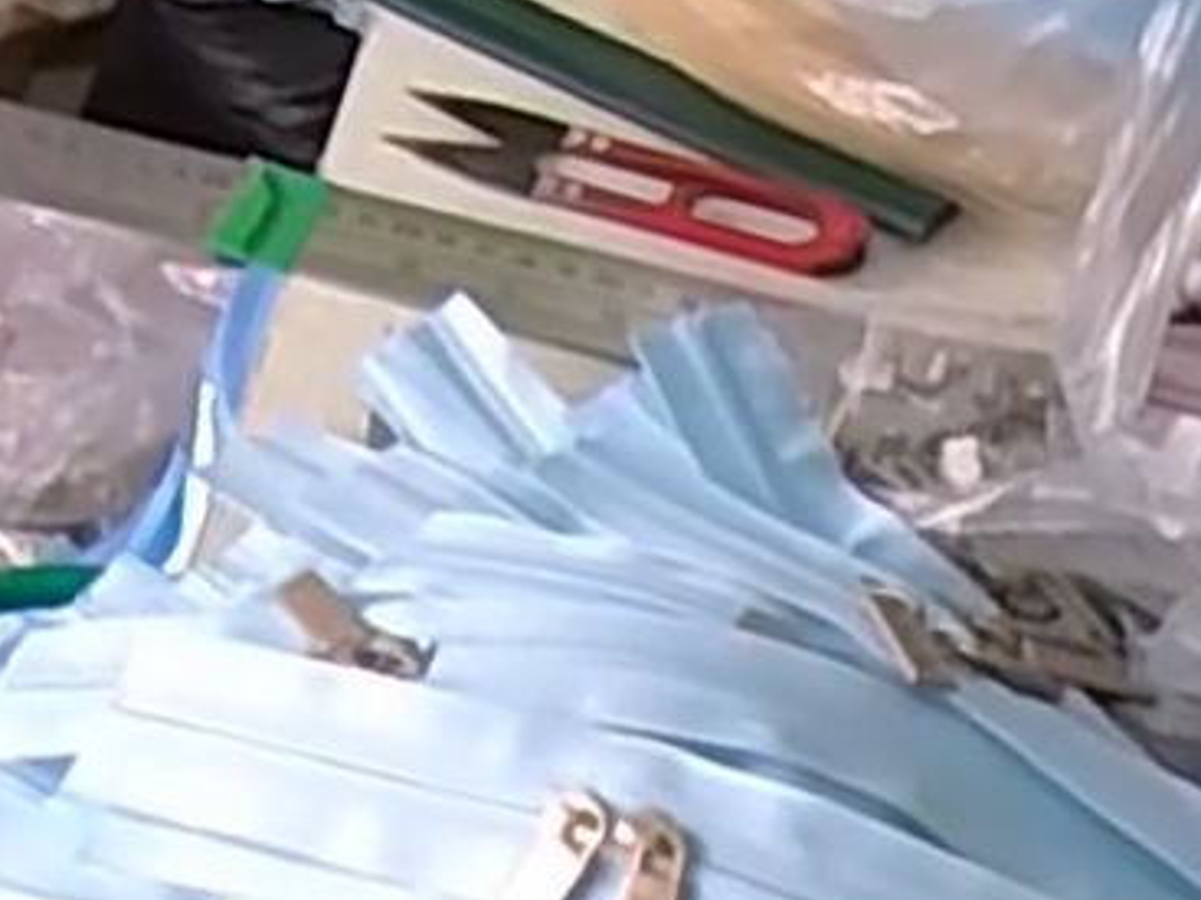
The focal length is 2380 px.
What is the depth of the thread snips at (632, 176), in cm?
58.3
